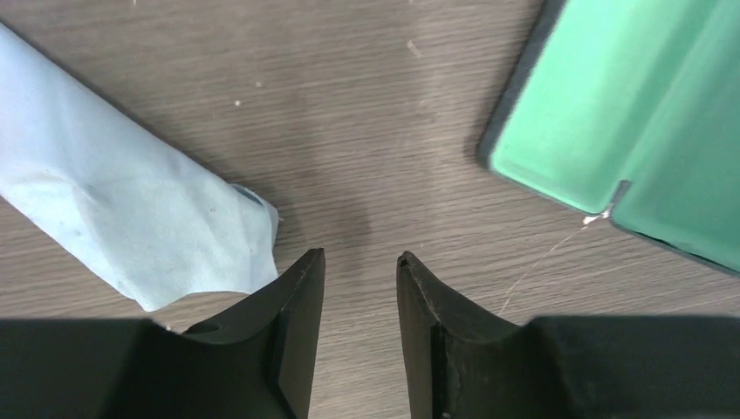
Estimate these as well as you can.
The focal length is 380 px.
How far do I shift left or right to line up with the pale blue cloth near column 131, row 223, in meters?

0.091 meters left to line up with the pale blue cloth near column 131, row 223.

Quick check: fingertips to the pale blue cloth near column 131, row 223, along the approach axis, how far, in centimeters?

1.2 centimeters in the pointing direction.

